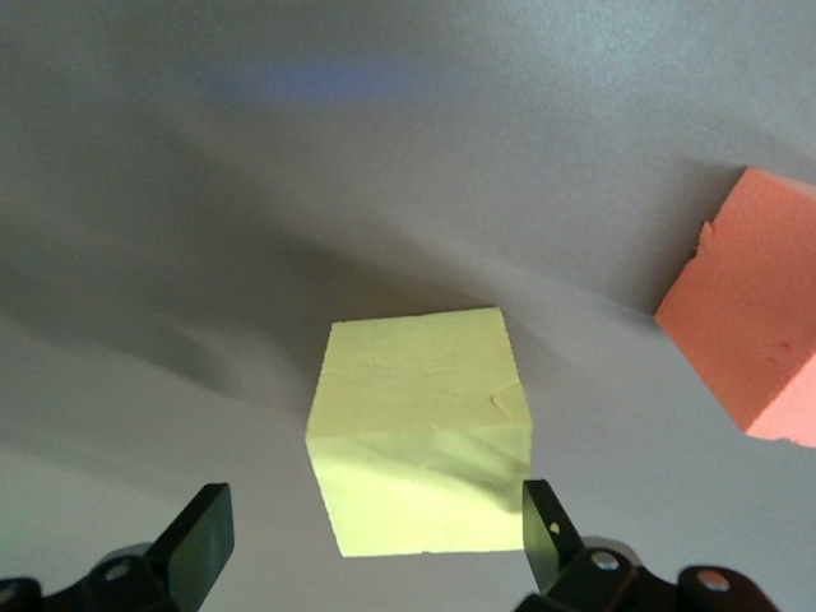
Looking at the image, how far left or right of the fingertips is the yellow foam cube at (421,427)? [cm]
right: 1.3 cm

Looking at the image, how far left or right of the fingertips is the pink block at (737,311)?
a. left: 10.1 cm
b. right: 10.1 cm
b

